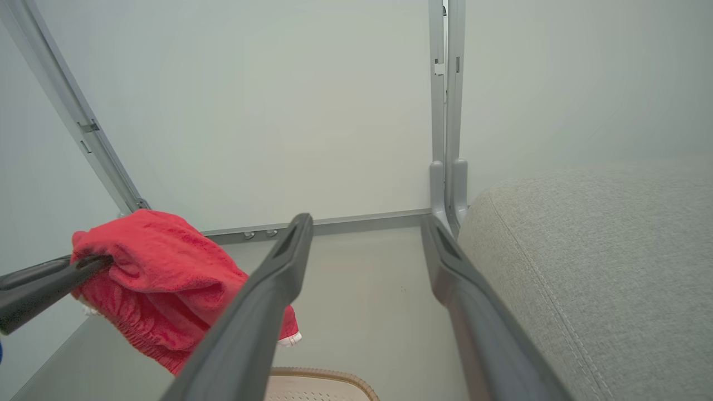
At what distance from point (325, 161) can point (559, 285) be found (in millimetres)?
641

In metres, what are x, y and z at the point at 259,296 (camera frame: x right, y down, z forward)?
(-0.026, 0.026, 0.073)

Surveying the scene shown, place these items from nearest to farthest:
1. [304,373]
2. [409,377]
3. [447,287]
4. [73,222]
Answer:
[447,287] < [304,373] < [409,377] < [73,222]

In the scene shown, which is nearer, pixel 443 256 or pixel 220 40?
pixel 443 256

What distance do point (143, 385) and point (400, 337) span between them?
58.5cm

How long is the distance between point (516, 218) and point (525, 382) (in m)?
0.34

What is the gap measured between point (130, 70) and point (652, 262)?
1.04m

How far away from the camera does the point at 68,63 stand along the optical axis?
68.0 cm

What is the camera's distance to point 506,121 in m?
0.70

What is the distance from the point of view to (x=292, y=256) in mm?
88

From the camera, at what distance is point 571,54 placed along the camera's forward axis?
2.022 ft

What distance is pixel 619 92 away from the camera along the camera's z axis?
0.64m

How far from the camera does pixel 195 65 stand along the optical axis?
68.1cm

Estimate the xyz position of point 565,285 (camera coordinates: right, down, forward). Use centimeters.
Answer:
(19.6, 8.1, 25.0)

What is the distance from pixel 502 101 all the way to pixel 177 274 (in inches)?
29.81

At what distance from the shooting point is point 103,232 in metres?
0.21

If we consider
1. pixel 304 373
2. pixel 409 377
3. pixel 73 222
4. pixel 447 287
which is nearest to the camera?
pixel 447 287

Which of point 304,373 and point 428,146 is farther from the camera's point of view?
point 428,146

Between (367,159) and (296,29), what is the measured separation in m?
0.37

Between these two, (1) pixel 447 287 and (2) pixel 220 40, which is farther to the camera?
(2) pixel 220 40

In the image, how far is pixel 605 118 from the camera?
26.63 inches

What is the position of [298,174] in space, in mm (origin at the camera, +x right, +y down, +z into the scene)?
(-170, -75, 821)

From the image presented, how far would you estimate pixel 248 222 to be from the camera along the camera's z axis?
91.8 cm
